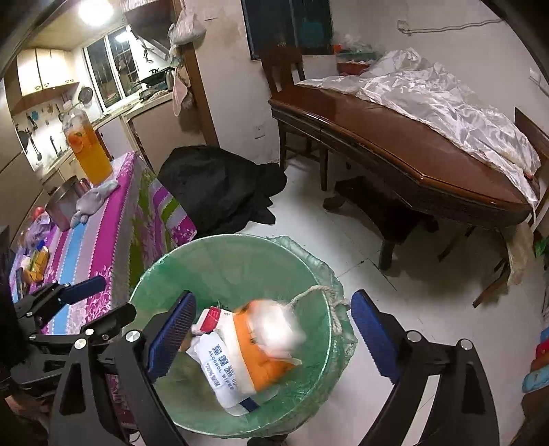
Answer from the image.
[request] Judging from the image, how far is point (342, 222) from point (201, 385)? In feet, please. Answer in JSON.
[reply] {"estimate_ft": 3.7}
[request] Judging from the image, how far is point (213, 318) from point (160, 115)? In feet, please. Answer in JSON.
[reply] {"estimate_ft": 5.3}
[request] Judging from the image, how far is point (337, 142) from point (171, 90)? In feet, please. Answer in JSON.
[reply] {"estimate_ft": 5.2}
